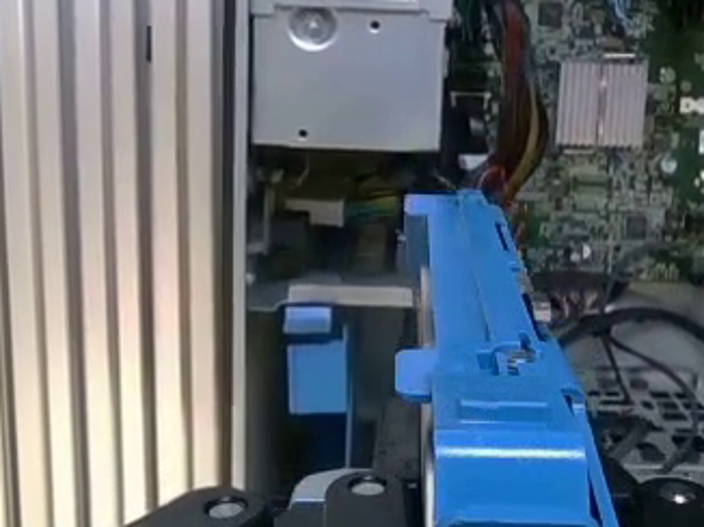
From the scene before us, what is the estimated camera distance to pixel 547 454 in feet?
0.343

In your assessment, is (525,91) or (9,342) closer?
(525,91)

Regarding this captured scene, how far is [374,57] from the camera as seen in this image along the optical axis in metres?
0.278

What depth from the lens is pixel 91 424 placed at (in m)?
0.499

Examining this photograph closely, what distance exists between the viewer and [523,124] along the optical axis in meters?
0.358

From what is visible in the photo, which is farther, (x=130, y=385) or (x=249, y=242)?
(x=130, y=385)

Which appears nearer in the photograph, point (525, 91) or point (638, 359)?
point (525, 91)

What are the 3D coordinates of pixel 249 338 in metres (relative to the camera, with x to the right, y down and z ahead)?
(-0.035, 0.025, 0.308)

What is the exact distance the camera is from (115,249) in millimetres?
475

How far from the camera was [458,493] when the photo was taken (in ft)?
0.338

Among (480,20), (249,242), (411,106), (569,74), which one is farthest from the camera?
(569,74)

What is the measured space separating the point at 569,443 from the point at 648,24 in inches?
13.95

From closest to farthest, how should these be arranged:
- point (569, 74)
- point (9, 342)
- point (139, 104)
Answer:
point (569, 74), point (139, 104), point (9, 342)

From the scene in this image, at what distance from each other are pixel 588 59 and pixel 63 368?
32.8 cm

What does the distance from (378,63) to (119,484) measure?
33.0 centimetres

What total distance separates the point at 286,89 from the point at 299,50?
0.045ft

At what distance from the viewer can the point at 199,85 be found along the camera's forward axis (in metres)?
0.453

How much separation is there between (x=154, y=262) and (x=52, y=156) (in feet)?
0.255

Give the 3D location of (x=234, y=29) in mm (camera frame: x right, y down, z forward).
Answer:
(-38, -77, 276)

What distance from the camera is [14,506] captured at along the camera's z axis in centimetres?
51.3

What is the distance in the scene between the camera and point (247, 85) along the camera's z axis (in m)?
0.279

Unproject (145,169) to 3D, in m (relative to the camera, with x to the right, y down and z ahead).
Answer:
(-0.110, -0.051, 0.464)
